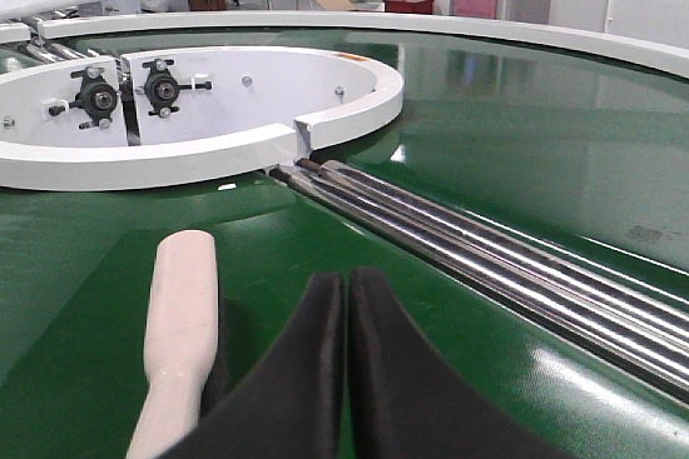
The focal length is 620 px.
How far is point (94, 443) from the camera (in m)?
0.324
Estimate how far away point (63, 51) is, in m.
1.354
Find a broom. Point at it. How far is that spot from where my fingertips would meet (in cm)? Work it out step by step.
Where the fingertips would meet: at (342, 316), depth ≈ 12.0 cm
Broom: at (186, 320), depth ≈ 32.1 cm
Ahead = object depth - fingertip depth = 32.1 - 12.0 = 20.1 cm
Right of the fingertips ≈ -8.0 cm
Down from the fingertips ≈ 5.2 cm
Straight-line distance = √(ahead² + right² + down²) = √(20.1² + (-8.0)² + 5.2²) = 22.2 cm
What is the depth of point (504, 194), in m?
0.617
